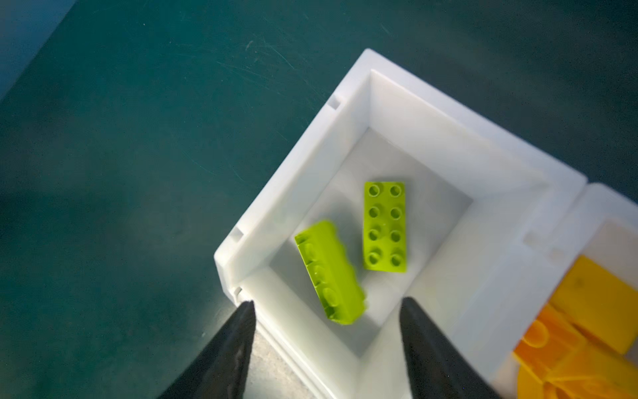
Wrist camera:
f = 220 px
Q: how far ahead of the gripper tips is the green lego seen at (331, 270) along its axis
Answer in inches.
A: around 2.1 inches
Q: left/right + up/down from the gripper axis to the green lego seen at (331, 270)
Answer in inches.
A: 0.4 inches right; 1.4 inches down
